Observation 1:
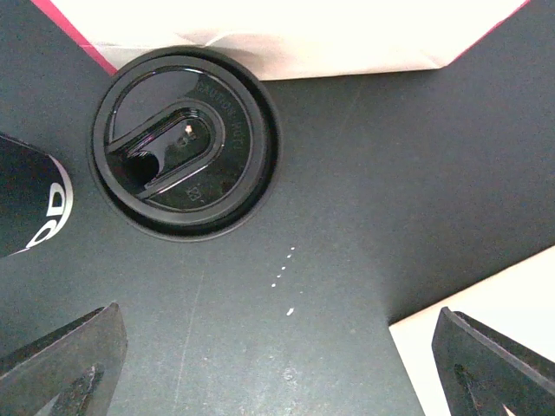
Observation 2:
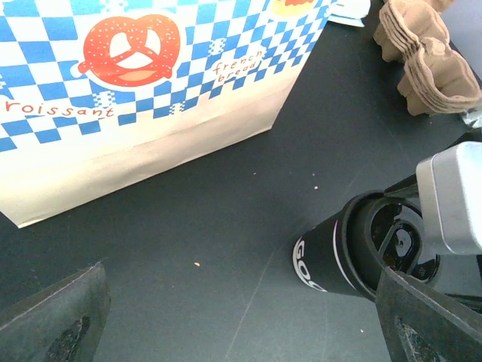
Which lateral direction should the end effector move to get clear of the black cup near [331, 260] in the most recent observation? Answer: Left
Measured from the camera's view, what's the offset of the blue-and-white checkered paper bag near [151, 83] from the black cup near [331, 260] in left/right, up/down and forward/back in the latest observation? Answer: Left: 0.124 metres; up: 0.120 metres; back: 0.049 metres
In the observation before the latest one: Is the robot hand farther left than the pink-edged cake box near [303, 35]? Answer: Yep
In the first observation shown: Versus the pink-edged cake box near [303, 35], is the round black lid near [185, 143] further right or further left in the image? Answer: Left
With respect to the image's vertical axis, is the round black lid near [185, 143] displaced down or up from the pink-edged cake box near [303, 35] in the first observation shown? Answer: Down
